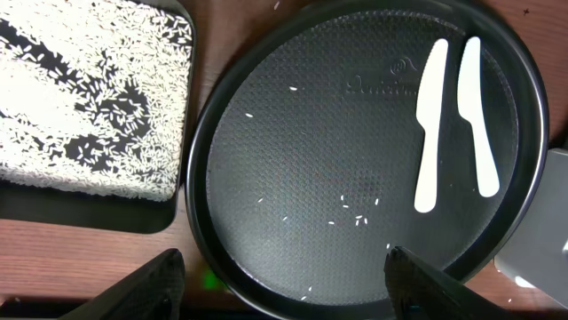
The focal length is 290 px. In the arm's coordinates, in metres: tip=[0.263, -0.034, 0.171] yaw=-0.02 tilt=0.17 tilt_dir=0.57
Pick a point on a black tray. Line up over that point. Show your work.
Black tray: pixel (30, 204)
Where the gripper would land: (256, 128)
Error right in the image ≈ -0.195 m
Error up in the image ≈ -0.057 m
Image right, in the arm's axes = (cos(yaw), sin(yaw)) = (cos(-0.02), sin(-0.02)) = (1.000, -0.020)
Image up, in the arm's axes = (-sin(yaw), cos(yaw)) = (0.020, 1.000)
Move = error right · image right + error up · image up = -0.195 · (1.000, -0.020) + (-0.057) · (0.020, 1.000) = (-0.196, -0.053) m
Target = tip + move = (0.263, -0.034) + (-0.196, -0.053) = (0.067, -0.087) m
Distance to move = √((-0.196)² + (-0.053)²) = 0.203 m
Lined up before the move (within 0.02 m)? 0.203 ≥ 0.02, so no
